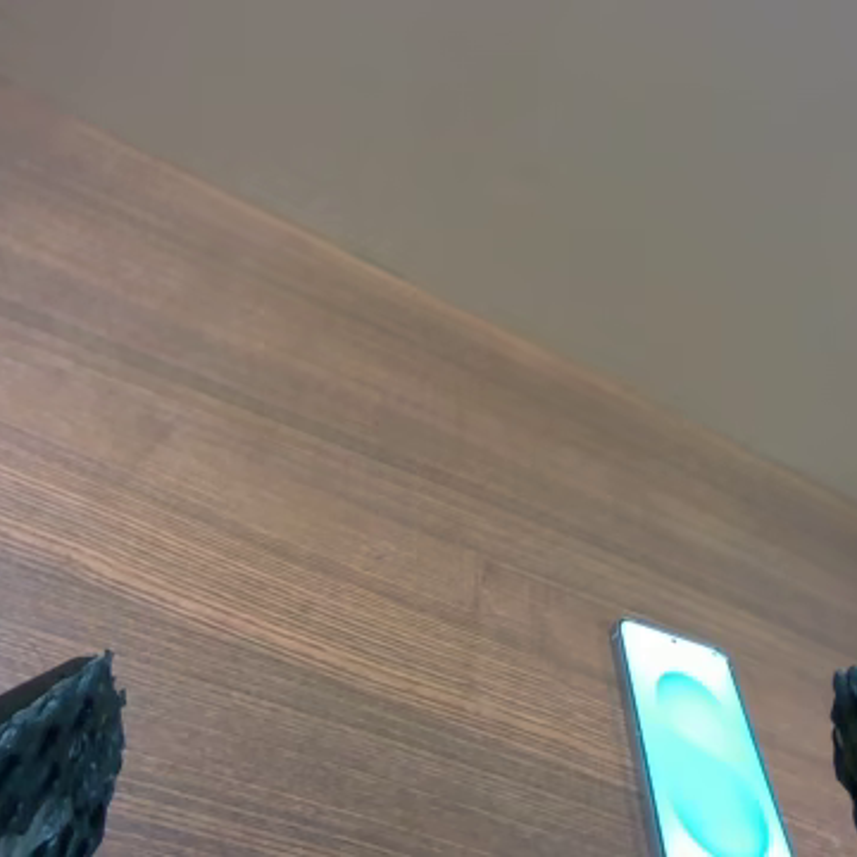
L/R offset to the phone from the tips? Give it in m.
Right by 0.092 metres.
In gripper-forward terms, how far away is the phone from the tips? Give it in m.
About 0.157 metres.
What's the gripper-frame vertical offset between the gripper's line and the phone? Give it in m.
Down by 0.213 metres.
